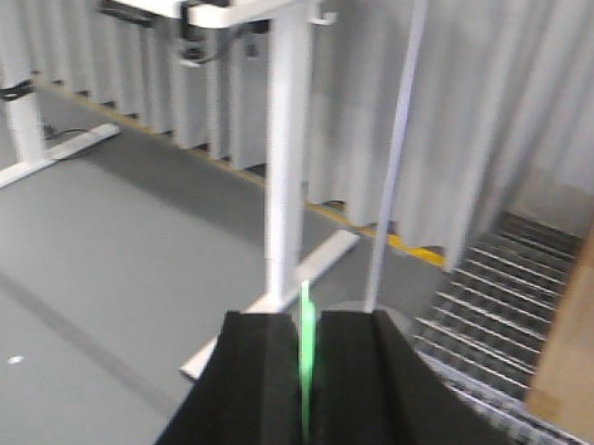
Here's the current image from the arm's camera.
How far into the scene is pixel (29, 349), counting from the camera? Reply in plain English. Pixel (29, 349) sits 1.46 m from the camera.
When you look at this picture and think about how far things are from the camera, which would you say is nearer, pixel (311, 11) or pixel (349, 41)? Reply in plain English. In the comparison between pixel (311, 11) and pixel (349, 41), the closer to the camera is pixel (311, 11).
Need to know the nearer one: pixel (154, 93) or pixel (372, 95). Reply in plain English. The nearer to the camera, of pixel (154, 93) and pixel (372, 95), is pixel (372, 95).
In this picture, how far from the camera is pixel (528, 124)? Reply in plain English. In camera coordinates, pixel (528, 124) has a depth of 1.49 m.
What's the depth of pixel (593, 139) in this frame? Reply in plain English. From where the picture was taken, pixel (593, 139) is about 1.48 m away.
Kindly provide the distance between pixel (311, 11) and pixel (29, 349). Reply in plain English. The actual distance between pixel (311, 11) and pixel (29, 349) is close to 0.99 m.
